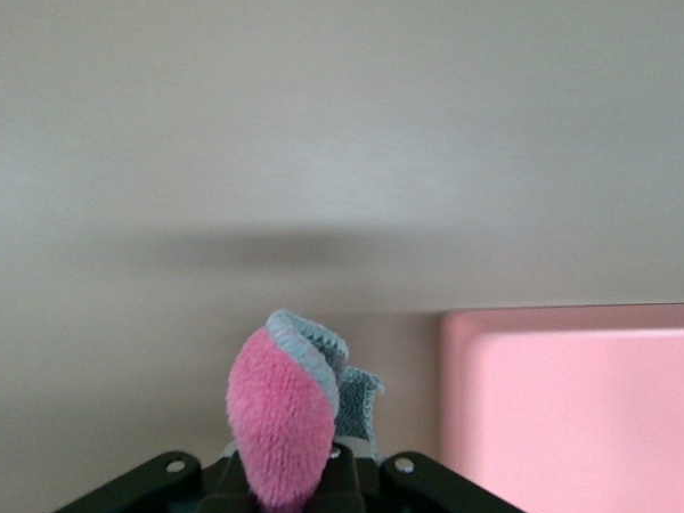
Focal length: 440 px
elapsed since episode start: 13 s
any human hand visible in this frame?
No, no hand visible.
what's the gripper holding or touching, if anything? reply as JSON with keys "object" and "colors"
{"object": "fuzzy cloth", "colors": ["pink", "blue-grey"]}
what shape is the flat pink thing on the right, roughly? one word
rectangular
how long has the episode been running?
The episode has been running for 13 s.
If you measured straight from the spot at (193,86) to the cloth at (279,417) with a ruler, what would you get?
My estimate is 296 mm.
